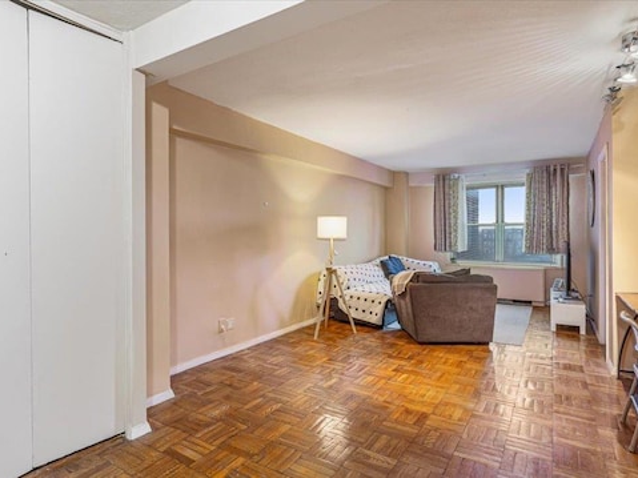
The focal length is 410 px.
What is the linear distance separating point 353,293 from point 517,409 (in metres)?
2.64

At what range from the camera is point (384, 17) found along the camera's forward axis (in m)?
2.15

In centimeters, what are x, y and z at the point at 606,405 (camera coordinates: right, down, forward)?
(192, 112, 293)

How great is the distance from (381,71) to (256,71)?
87 cm

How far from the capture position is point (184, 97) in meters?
3.16

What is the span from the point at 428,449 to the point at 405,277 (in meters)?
2.45

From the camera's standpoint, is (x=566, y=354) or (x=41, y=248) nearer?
(x=41, y=248)

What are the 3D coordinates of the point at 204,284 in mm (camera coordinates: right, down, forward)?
(-1045, 410, 3592)

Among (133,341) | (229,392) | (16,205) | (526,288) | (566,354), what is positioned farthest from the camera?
(526,288)

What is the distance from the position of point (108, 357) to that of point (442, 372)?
8.68 feet

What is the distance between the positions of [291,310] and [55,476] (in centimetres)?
315

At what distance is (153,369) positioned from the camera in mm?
2722

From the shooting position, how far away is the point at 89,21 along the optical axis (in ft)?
6.76

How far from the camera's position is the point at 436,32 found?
7.60 ft

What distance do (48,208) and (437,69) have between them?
2.55 metres

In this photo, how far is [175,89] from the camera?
10.1 feet

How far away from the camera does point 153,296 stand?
2.67 meters

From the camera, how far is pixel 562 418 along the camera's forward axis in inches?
107

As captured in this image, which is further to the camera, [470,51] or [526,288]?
[526,288]

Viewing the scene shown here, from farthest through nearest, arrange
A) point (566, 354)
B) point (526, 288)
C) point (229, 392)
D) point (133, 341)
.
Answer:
point (526, 288) → point (566, 354) → point (229, 392) → point (133, 341)

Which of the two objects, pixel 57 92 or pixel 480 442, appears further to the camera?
pixel 480 442

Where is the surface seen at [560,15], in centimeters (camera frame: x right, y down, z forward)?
(120, -113, 217)

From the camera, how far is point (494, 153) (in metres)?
5.96
